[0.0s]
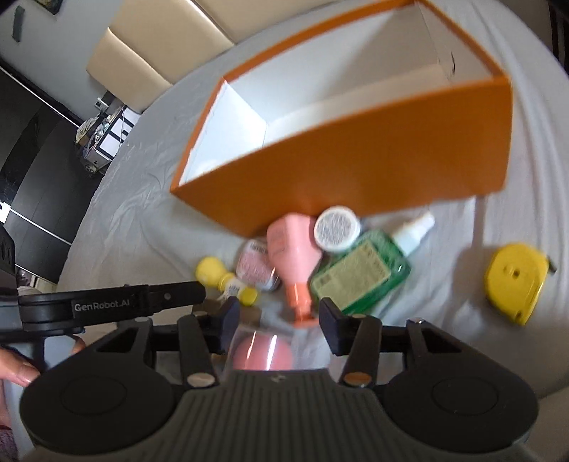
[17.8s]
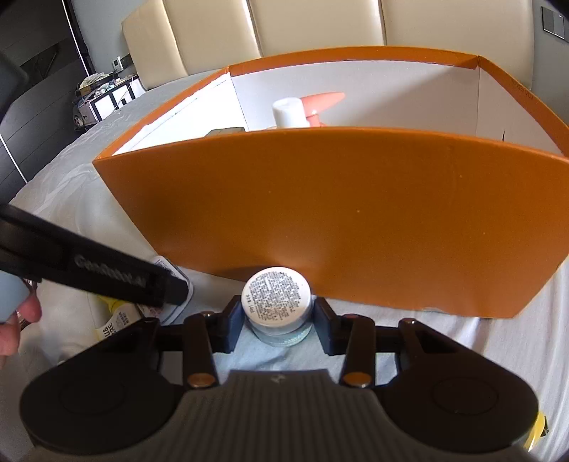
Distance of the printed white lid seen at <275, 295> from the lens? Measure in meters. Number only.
0.12
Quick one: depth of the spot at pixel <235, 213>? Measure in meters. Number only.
0.13
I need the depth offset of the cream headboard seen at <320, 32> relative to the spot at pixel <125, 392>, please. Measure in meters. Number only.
0.60
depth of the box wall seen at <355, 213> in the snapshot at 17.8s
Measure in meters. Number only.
0.11
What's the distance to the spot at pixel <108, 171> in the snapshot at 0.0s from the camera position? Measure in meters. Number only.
1.16
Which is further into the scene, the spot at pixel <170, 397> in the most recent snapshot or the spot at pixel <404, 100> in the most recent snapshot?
spot at pixel <404, 100> in the most recent snapshot
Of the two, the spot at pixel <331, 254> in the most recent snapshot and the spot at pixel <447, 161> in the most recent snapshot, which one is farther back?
spot at pixel <331, 254> in the most recent snapshot
